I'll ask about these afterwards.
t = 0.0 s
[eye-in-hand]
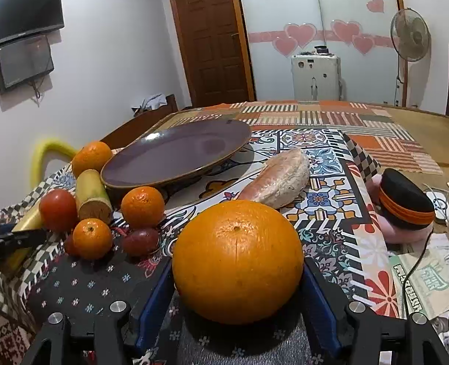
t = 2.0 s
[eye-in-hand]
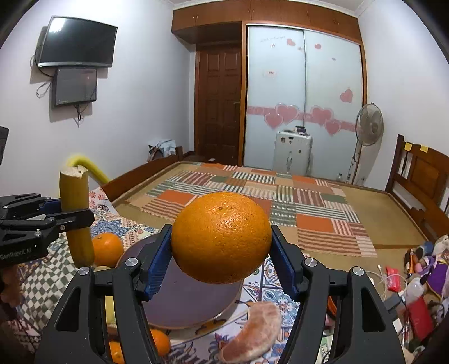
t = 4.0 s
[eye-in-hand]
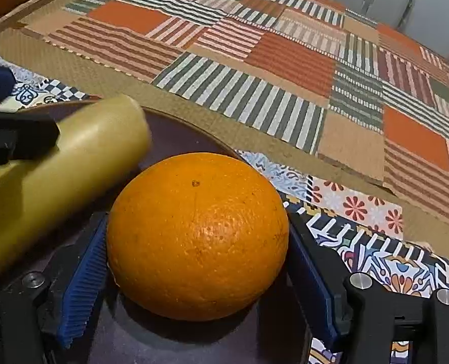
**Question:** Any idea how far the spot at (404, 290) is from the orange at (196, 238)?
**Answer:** I'd say 14.0 cm.

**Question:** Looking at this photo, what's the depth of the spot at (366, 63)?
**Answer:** Around 69.2 cm.

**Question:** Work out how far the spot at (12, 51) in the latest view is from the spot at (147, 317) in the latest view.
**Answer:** Estimated: 62.0 cm.

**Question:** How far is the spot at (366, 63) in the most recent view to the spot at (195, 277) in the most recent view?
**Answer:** Roughly 77.7 cm.

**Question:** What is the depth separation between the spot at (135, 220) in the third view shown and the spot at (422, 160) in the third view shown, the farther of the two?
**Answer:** 42.8 cm farther.

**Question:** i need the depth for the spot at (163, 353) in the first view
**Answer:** Close to 8.9 cm.

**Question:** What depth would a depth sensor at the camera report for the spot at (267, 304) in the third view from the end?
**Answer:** Maybe 7.8 cm.

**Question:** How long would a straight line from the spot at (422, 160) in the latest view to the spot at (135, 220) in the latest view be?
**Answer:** 59.5 cm or so.

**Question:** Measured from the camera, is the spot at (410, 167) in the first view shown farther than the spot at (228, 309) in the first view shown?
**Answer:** yep

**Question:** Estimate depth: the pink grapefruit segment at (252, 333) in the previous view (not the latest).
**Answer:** The camera is 14.3 cm from the pink grapefruit segment at (252, 333) in the previous view (not the latest).

